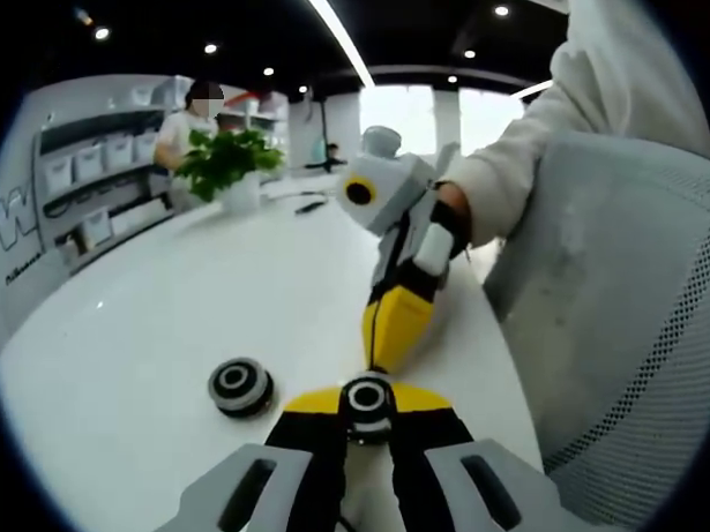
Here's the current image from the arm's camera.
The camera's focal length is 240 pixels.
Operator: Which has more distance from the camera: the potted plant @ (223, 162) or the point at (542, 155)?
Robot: potted plant @ (223, 162)
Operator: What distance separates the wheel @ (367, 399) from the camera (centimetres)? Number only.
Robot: 11.5
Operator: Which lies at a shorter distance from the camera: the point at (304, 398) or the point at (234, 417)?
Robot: point at (304, 398)
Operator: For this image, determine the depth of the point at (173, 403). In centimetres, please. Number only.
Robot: 12.1
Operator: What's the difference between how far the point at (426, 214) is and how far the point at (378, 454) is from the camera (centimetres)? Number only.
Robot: 6.7
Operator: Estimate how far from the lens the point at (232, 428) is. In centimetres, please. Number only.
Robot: 11.1
